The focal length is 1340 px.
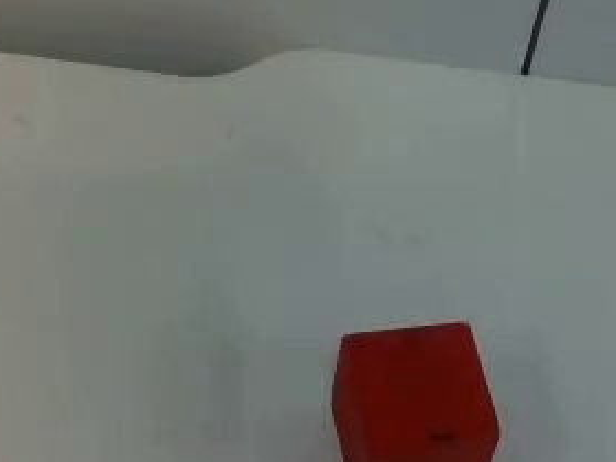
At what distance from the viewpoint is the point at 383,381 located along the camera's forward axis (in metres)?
0.482

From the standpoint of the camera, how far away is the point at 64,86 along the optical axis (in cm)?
63.5

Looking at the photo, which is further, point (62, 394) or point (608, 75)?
point (608, 75)

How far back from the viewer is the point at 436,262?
23.00 inches

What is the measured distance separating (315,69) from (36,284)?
17.9 cm

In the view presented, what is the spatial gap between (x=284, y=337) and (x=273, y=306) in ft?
0.054

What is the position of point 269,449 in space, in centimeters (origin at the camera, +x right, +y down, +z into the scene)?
(-1.5, 8.5, 51.8)

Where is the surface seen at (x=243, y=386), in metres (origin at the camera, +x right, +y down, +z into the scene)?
(-0.026, 0.062, 0.537)

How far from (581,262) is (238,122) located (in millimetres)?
171

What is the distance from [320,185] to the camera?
60.8 centimetres

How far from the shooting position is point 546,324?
0.567 m

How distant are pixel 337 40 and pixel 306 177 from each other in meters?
0.081

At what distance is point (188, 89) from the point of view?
0.640 m

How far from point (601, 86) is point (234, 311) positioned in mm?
230

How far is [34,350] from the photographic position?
0.541 metres

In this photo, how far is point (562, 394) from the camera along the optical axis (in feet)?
1.784

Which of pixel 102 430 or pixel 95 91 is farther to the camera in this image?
pixel 95 91

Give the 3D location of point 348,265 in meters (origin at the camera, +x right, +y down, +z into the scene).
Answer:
(0.018, 0.015, 0.580)

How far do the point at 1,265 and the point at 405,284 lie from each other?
170 millimetres

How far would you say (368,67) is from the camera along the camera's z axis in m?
0.658

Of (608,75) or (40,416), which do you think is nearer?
(40,416)
